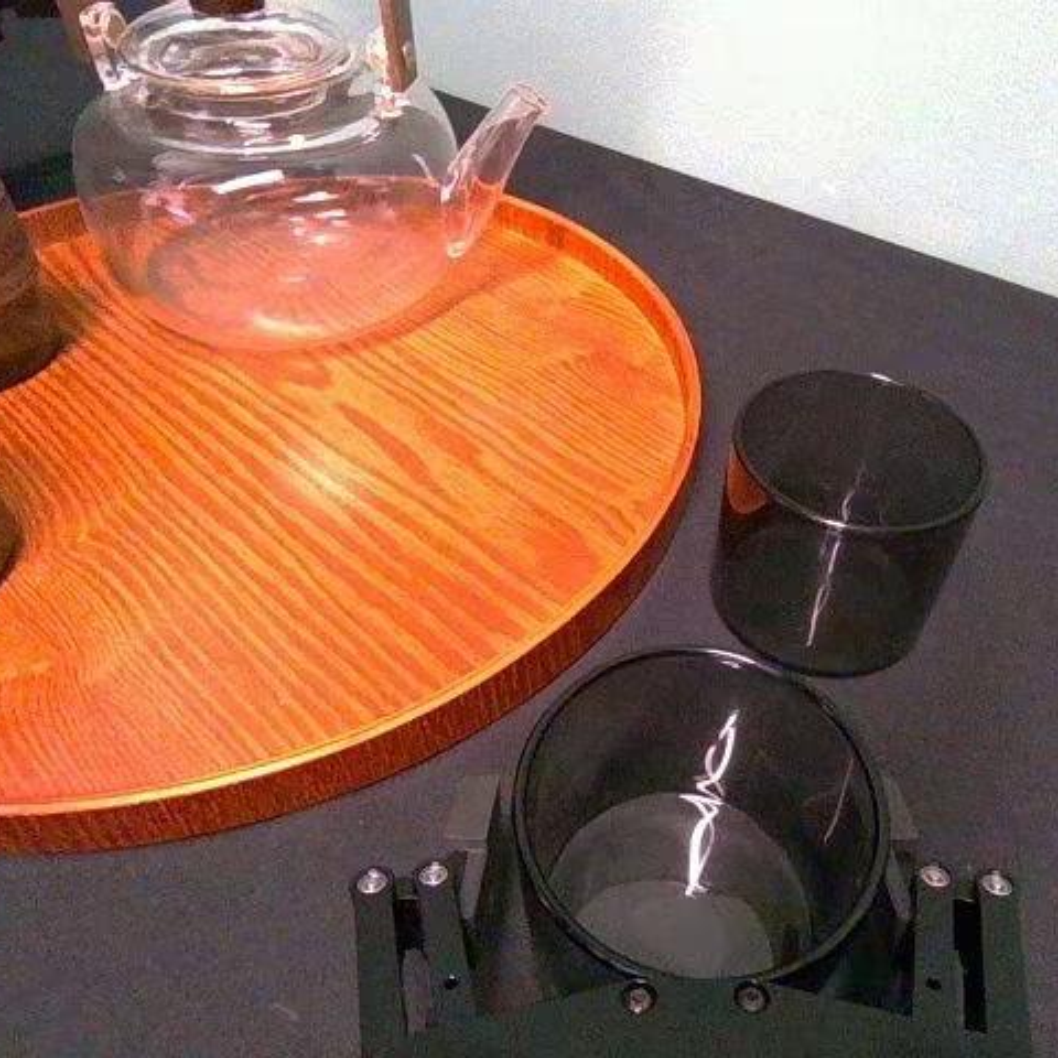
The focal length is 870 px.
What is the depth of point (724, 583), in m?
0.248
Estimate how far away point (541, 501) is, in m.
0.279
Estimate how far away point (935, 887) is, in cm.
15.0
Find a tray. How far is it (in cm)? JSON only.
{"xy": [305, 563], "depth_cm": 25.7}
